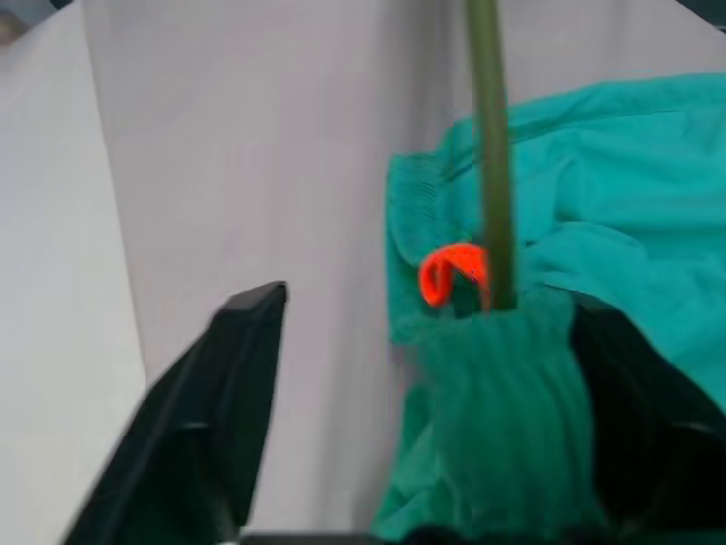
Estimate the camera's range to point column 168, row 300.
It's 297 mm away.
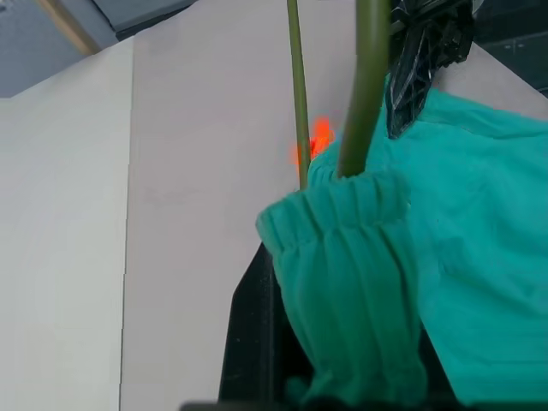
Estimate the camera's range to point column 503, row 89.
It's 276 mm away.
